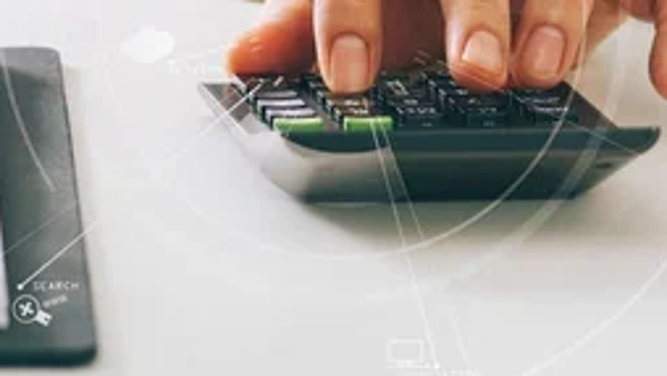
> Depth to the calculator seen at (421, 138), please. Roughly is fine.
92 centimeters
> What is the distance between the camera and the spot at (371, 188)? Roughly is fine.
93 centimeters
> I'd like the distance from the camera to the spot at (484, 53). Roughly is fine.
97 centimeters
> Tell me how far into the scene the spot at (148, 188) sits, measured from the camera. Roughly is fine.
95 centimeters
> The spot at (156, 169) is how far from the camera? Roughly is fine.
97 centimeters
